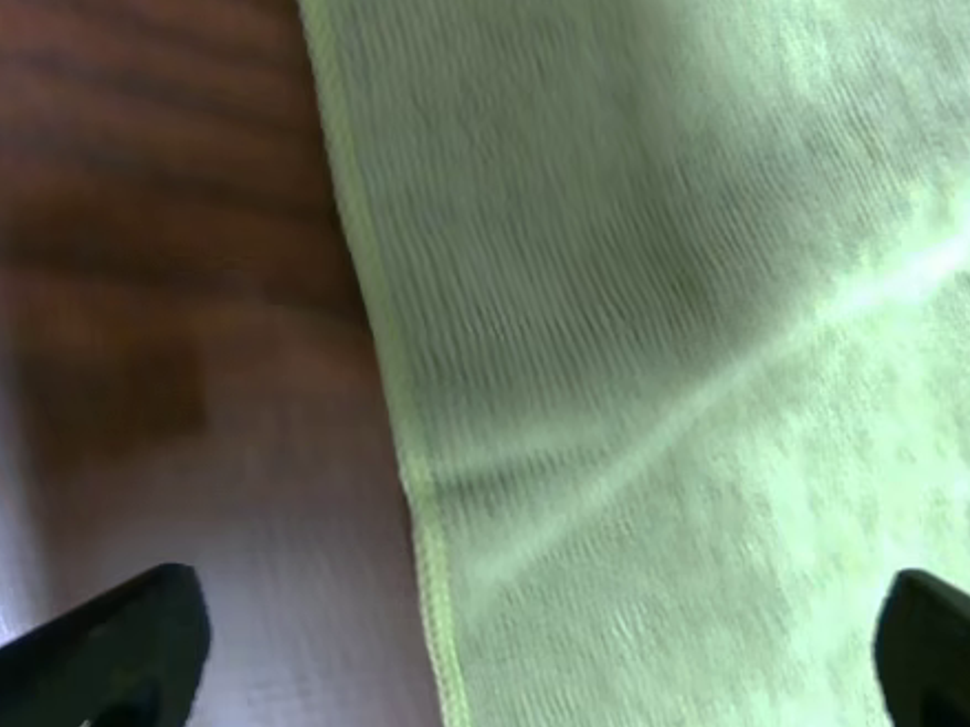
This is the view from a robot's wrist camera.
The cloth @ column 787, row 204 lies ahead of the gripper tips, along the gripper axis, by four inches.
Relative to where the jaws point in the wrist view, the cloth is one inch up.
From the hand's current position, the cloth is to the right.
